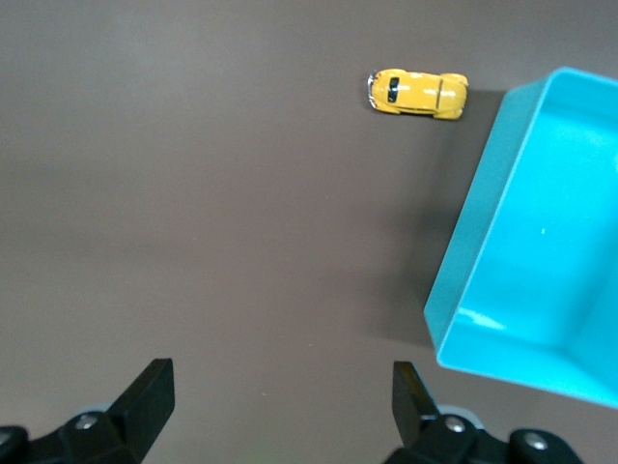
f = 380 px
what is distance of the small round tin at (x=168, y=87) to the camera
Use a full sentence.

This image doesn't seem to have a small round tin in it.

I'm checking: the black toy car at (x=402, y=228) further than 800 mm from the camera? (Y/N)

I don't see the black toy car anywhere in the frame.

Find the bin and give the pixel.

(x=483, y=242)

Judging from the image, how far is the spot at (x=544, y=58) from the spot at (x=36, y=367)? Tell me briefly.

It comes to 798 mm.

Where in the image can you see the car?

(x=417, y=92)

What's the range from the camera to the spot at (x=574, y=241)? Tell me briefly.

475 mm.

